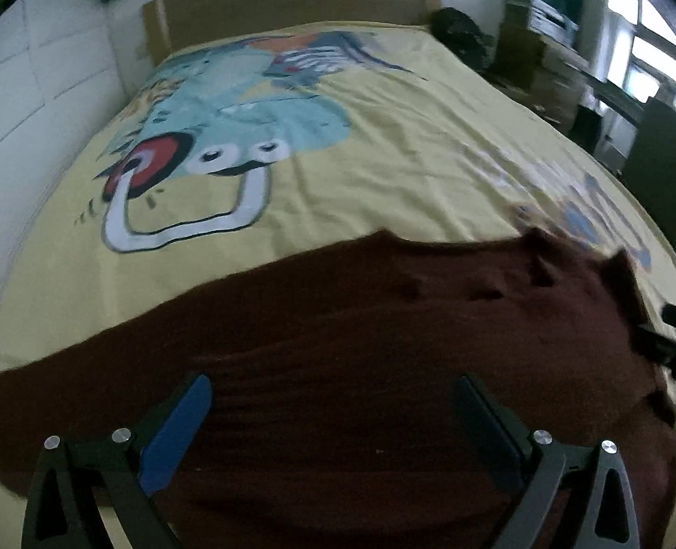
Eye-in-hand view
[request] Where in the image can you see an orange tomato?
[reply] No orange tomato in view, so I can't say.
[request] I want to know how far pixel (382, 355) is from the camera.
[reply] Roughly 19.3 cm from the viewpoint.
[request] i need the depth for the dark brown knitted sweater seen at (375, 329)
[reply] Maybe 20.4 cm.
